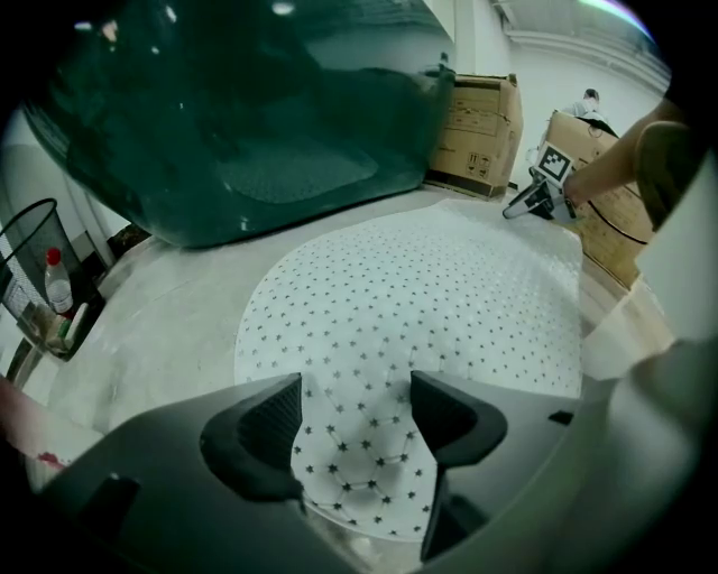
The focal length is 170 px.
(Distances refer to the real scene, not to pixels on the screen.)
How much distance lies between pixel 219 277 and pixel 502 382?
0.332m

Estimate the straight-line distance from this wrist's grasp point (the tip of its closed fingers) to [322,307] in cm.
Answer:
6.1

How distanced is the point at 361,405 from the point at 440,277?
0.444 feet

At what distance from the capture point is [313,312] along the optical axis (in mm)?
137

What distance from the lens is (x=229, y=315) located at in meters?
0.147

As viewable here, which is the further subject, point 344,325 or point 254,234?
point 254,234

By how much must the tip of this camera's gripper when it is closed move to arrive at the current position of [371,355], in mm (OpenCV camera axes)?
(1, -3, 9)

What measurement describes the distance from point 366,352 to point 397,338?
27mm

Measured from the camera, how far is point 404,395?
0.345 ft

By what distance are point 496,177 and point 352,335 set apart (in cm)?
87.1

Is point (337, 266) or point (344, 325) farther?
point (337, 266)

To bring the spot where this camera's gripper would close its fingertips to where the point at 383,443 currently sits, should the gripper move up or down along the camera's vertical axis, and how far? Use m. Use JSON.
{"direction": "down", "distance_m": 0.051}

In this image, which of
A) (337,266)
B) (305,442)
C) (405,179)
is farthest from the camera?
(405,179)

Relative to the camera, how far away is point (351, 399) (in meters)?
0.104

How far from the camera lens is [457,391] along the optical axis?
0.071 meters

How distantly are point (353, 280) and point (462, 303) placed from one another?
105 mm

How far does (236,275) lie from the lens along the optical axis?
194 mm

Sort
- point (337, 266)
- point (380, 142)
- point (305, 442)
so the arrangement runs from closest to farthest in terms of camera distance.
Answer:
point (305, 442)
point (337, 266)
point (380, 142)

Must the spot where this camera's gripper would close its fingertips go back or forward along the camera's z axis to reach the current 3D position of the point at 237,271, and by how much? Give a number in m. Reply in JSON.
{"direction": "forward", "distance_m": 0.090}

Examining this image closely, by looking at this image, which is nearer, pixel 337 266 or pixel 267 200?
pixel 337 266

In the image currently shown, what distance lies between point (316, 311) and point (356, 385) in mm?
66

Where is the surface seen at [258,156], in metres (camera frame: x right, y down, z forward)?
(-0.141, -0.185, 0.182)

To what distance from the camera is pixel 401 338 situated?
0.416 ft

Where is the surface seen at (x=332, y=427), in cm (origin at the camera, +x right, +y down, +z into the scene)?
(-1.8, 9.6, 9.5)

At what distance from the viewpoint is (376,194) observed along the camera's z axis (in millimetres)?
410

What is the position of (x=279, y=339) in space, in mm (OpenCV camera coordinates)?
(-63, 41, 124)

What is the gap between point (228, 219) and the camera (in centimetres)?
22.1
